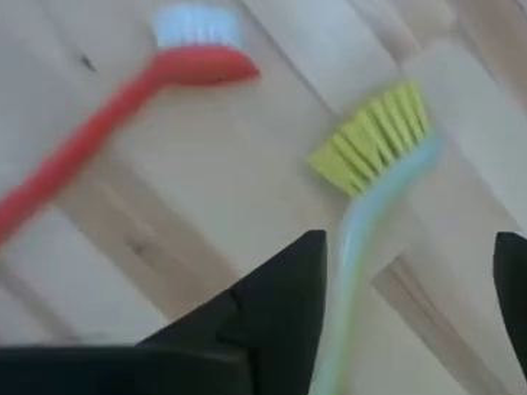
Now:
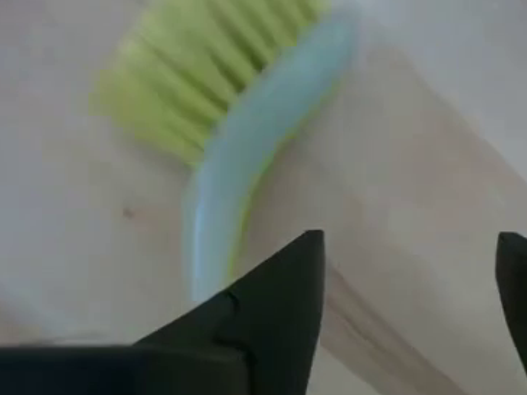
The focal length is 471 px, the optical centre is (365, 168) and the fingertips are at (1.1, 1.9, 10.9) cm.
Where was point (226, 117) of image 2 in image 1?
[376, 178]
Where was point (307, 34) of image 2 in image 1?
[421, 142]
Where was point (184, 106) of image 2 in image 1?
[356, 169]
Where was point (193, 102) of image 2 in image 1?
[361, 167]
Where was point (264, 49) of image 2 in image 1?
[400, 147]
